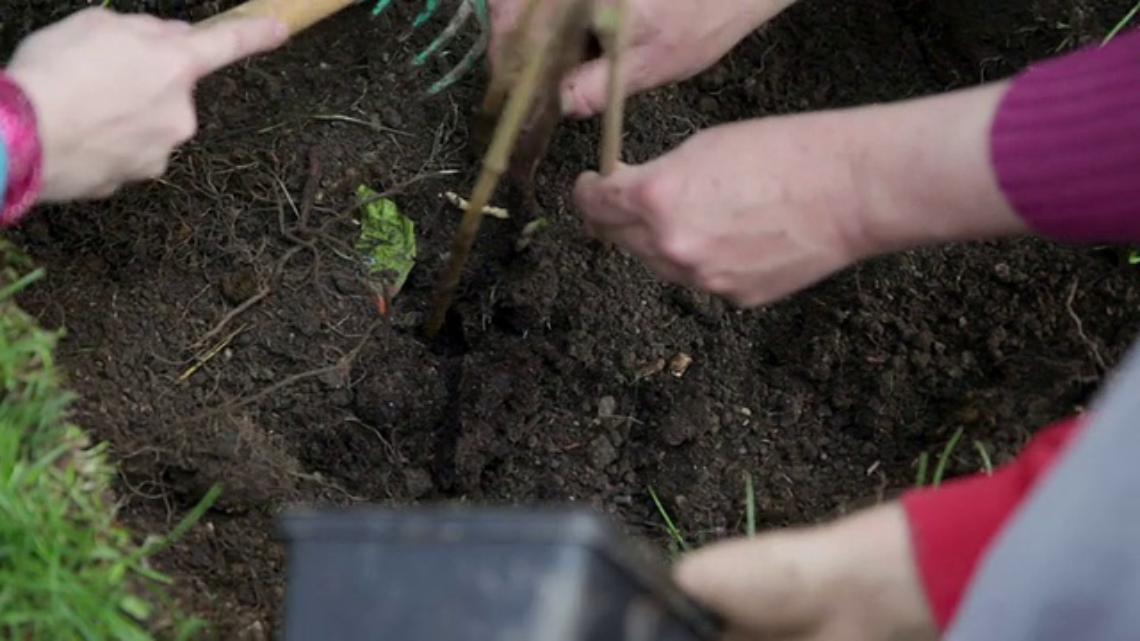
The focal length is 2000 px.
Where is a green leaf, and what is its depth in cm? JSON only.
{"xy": [385, 243], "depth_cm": 92.0}
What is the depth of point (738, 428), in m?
0.90
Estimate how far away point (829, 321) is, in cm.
91.6
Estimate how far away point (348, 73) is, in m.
0.94
